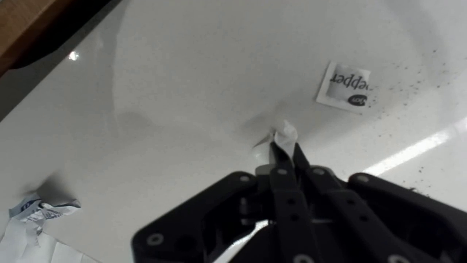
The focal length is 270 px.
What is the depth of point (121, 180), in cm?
21.1
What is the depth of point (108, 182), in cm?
21.4
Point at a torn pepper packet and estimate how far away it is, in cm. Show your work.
Location: (346, 87)
Endpoints: (323, 80), (372, 94)
Size in pixels = sqrt((372 - 323)^2 + (94 - 80)^2) = 51 px
Real size ≈ 3.0 cm
Depth = focal length * real size / size in pixels = 270 * 3.0 / 51 = 15.9 cm
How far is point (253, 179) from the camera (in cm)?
11.9
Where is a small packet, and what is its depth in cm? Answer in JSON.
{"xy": [286, 136], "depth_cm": 17.4}
